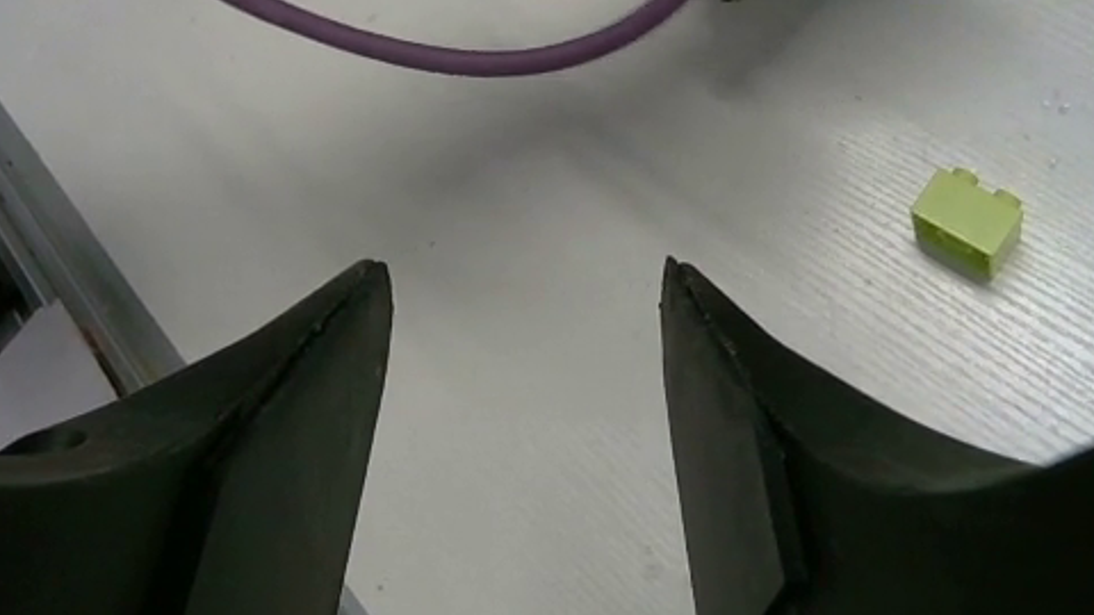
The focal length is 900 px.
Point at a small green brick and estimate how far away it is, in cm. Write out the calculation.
Pixel: (965, 224)
Edge pixels: (918, 197), (1013, 247)
Span in pixels = sqrt((1013 - 918)**2 + (247 - 197)**2) = 107 px
Actual span ~ 3.5 cm
Distance = focal length * actual span / span in pixels = 900 * 3.5 / 107 = 29.4 cm
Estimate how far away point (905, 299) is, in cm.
33.4
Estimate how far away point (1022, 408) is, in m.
0.31
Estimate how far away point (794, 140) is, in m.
0.37
